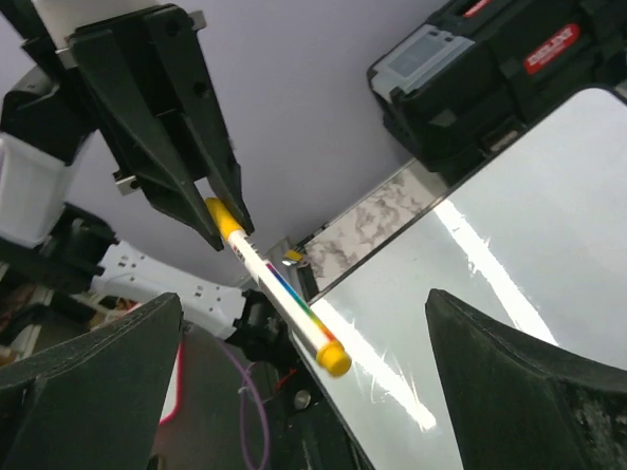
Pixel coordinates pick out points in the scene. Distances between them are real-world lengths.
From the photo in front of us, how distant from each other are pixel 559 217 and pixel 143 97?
1.224 feet

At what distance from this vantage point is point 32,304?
7.271ft

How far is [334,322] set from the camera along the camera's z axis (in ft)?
1.50

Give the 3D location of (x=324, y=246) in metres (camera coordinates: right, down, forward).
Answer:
(0.021, 0.023, 0.815)

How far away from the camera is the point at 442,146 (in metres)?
0.57

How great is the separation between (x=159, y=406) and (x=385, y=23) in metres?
0.71

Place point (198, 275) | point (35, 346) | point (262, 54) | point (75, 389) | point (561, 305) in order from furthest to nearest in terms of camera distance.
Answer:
point (35, 346) → point (198, 275) → point (262, 54) → point (561, 305) → point (75, 389)

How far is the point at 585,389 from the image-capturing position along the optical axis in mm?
61

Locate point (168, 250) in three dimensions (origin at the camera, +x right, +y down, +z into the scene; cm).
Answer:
(-30.1, 3.3, 86.6)

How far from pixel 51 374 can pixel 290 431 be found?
588mm

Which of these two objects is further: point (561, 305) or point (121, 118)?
point (561, 305)

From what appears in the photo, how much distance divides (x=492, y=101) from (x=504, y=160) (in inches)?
6.47

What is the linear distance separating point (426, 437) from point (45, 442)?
1.292ft

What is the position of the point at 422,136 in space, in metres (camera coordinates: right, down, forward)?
(0.151, -0.136, 0.575)

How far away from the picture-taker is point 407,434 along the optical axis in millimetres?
405

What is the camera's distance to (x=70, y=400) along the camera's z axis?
84mm

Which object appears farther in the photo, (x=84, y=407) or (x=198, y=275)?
(x=198, y=275)

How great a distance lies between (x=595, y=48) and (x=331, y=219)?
539 millimetres

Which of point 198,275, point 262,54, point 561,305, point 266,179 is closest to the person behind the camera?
point 561,305

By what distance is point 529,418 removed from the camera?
7.6cm

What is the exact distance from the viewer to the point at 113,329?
4.09 inches

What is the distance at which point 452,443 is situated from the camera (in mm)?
389

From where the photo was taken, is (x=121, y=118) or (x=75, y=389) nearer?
(x=75, y=389)
